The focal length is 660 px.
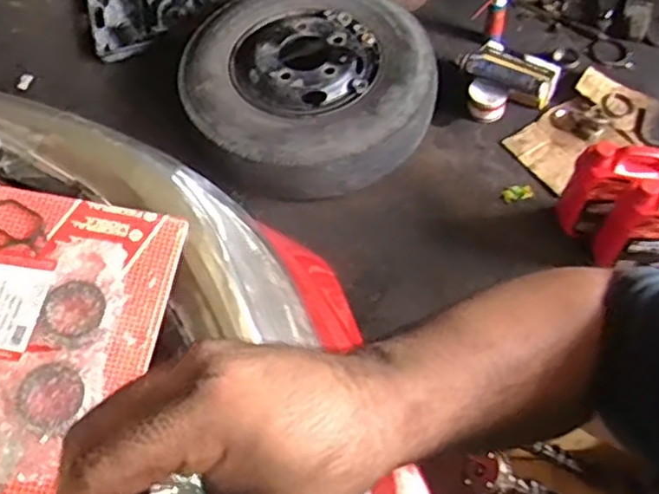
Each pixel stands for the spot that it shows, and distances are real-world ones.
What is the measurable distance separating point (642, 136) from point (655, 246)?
0.52m

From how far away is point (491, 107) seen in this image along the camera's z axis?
1985 mm

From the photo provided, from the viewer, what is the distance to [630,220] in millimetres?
1547

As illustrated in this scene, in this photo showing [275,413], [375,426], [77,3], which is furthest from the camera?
[77,3]

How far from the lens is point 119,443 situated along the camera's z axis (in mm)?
207

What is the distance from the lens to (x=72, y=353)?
0.60 metres

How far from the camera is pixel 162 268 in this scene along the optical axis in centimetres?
64.7

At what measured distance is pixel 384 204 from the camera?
1894 millimetres

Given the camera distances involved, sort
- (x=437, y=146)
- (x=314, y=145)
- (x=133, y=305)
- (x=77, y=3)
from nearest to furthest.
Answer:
1. (x=133, y=305)
2. (x=314, y=145)
3. (x=437, y=146)
4. (x=77, y=3)

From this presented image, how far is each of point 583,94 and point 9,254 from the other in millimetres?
1772

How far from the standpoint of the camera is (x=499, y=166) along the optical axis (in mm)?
1954

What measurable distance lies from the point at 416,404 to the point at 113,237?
0.48 metres

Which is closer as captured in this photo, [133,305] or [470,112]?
[133,305]

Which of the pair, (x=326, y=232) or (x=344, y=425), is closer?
(x=344, y=425)

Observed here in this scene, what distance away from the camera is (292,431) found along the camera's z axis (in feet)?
0.72

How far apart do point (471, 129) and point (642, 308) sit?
5.681 feet

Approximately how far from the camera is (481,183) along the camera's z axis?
6.355 feet

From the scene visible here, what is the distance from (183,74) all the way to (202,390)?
1822mm

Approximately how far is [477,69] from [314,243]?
2.330 ft

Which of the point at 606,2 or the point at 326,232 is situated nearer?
the point at 326,232

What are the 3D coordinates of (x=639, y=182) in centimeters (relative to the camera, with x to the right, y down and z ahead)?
(72.4, -15.1, 152.2)

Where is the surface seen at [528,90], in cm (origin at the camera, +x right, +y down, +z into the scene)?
(58.3, -45.8, 191.6)

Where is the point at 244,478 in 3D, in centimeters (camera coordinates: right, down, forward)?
(-2.8, 7.7, 21.9)
